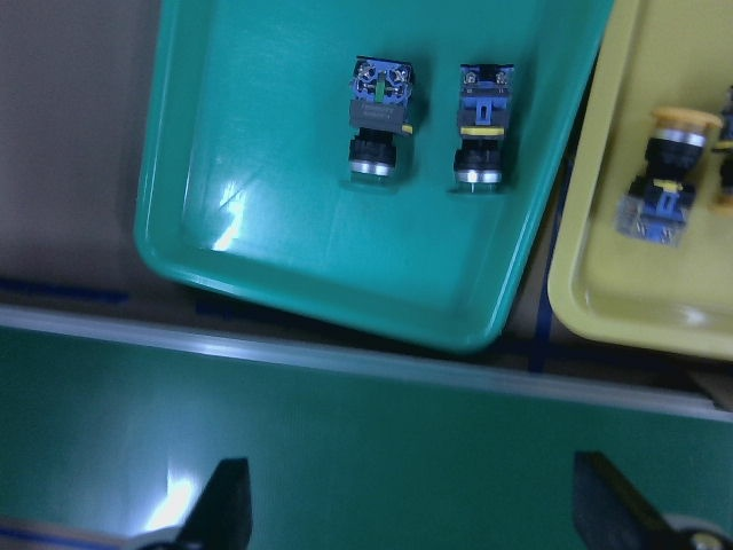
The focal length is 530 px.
the green tray at column 235, row 219 range from camera (cm) ... 36.9
the conveyor belt at column 173, row 499 range from camera (cm) ... 35.2
dist the conveyor belt at column 173, row 499 to the green tray at column 235, row 219 (cm) ... 19.1
the point at column 306, row 182 depth from viewpoint (cm) ... 35.9
sensor-to-point at column 115, row 166 distance (cm) ... 37.2
camera-nearest of the point at column 559, row 284 and the point at column 93, row 296 ... point at column 559, row 284
the point at column 44, row 441 distance to camera (cm) ... 35.2
depth at the point at column 160, row 101 (cm) ... 33.5
